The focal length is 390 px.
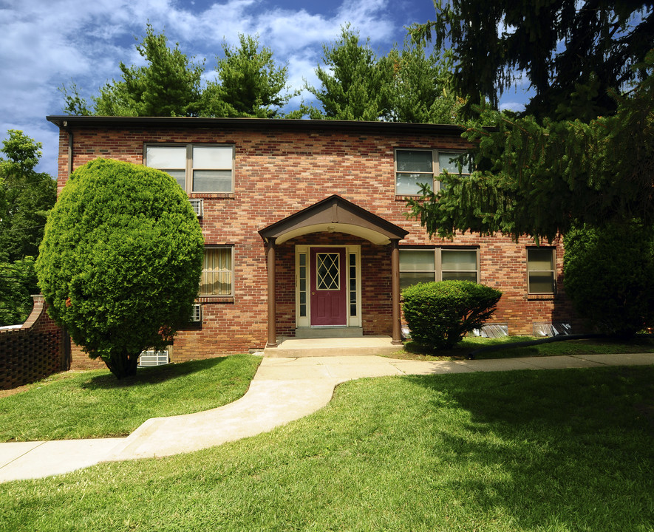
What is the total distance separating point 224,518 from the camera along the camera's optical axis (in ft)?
8.35

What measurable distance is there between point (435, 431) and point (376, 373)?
269 cm

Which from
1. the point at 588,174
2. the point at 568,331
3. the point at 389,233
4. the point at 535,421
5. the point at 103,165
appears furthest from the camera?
the point at 568,331

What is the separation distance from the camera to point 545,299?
36.8 feet

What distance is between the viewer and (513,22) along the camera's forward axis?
453cm

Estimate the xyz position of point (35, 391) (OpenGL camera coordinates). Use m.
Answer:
(-4.80, -2.07, -6.34)

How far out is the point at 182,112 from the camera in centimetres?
1997

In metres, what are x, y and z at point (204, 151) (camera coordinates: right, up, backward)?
(-3.34, 3.11, -10.51)

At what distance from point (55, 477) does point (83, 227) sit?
4381 mm

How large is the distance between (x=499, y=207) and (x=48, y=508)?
4879mm

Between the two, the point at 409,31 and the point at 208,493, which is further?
the point at 409,31

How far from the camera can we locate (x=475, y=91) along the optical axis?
543 cm

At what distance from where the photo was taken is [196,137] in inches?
412

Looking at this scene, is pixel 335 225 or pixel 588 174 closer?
pixel 588 174

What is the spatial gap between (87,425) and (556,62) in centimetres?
751

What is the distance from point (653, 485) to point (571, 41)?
197 inches

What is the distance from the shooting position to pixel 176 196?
715cm

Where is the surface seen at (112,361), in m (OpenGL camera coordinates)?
(-3.86, -1.72, -6.95)

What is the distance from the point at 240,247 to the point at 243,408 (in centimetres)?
589

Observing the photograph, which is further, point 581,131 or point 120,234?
point 120,234

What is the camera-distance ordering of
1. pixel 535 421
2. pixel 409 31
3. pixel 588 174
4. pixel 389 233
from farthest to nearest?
pixel 389 233 > pixel 409 31 > pixel 535 421 > pixel 588 174

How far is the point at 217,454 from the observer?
3.57 metres

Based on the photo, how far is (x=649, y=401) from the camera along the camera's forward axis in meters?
4.84
